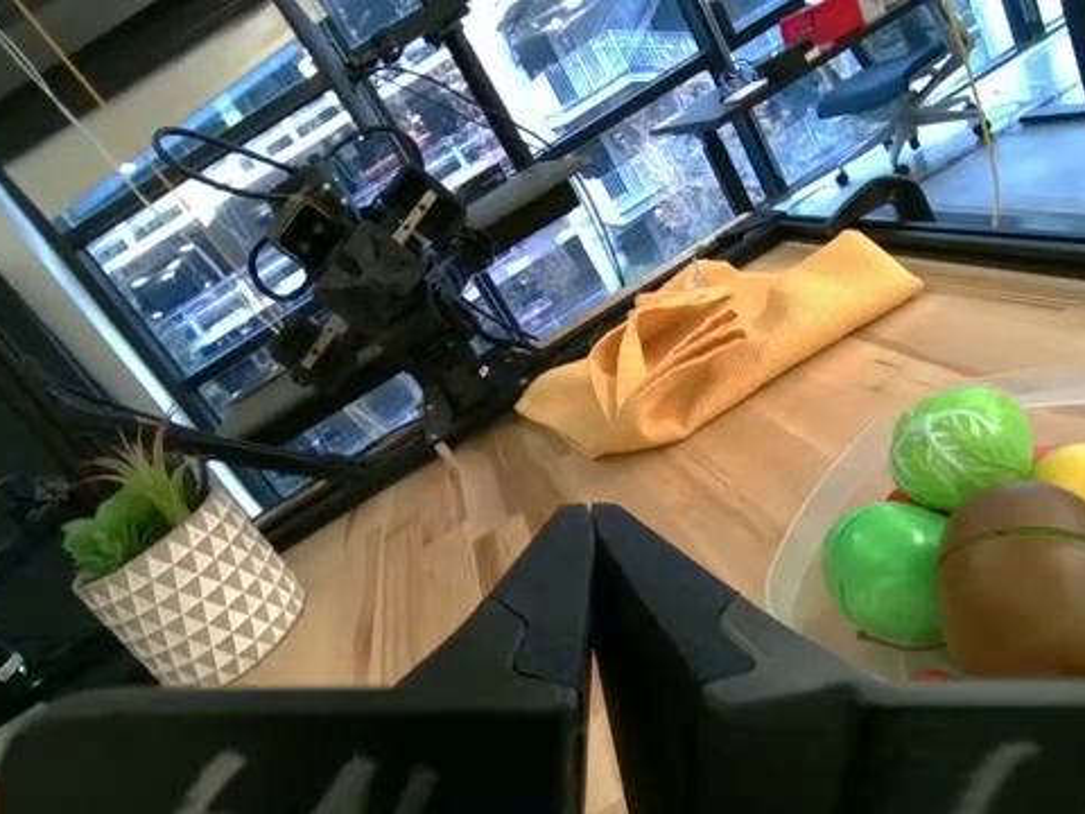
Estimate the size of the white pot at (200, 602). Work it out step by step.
Real size ≈ 12.1 cm
Edge pixels: (155, 546), (249, 668)
Size in the image = √((249 − 155)² + (668 − 546)²) = 154 px
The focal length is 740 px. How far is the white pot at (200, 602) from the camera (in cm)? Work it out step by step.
Distance from the camera = focal length × real size / size in the image = 740 × 12.1 / 154 = 58.1 cm
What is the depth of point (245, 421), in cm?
120.5
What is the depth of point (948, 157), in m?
3.522
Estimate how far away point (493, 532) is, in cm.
56.3
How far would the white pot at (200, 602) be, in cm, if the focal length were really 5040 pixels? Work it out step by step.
Distance from the camera = focal length × real size / size in the image = 5040 × 12.1 / 154 = 396.0 cm
